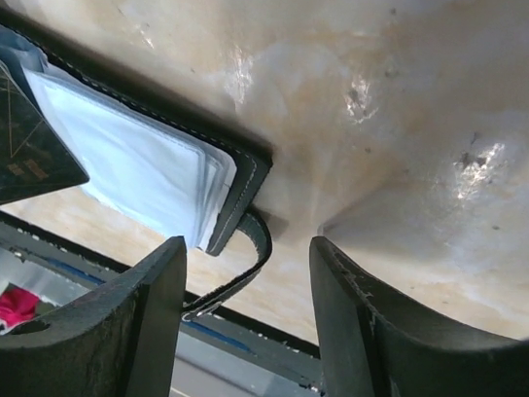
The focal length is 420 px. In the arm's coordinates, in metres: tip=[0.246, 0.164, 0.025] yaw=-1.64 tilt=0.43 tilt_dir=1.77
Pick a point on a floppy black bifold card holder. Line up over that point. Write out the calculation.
Floppy black bifold card holder: pixel (139, 96)
Spot straight below the gripper: (260, 217)
Gap right in the image ≈ -0.040 m
Gap up in the image ≈ 0.045 m
Image right, in the arm's axes = (cos(yaw), sin(yaw)) = (cos(-1.64), sin(-1.64)) = (-0.069, -0.998)
Image up, in the arm's axes = (-sin(yaw), cos(yaw)) = (0.998, -0.069)
Move = gap right * image right + gap up * image up = -0.040 * (-0.069, -0.998) + 0.045 * (0.998, -0.069) = (0.048, 0.037) m
New position = tip + move = (0.246, 0.164) + (0.048, 0.037) = (0.294, 0.201) m
Distance to move = sqrt(0.048^2 + 0.037^2) = 0.061 m
Lined up before the move (within 0.02 m)? 0.061 >= 0.02, so no
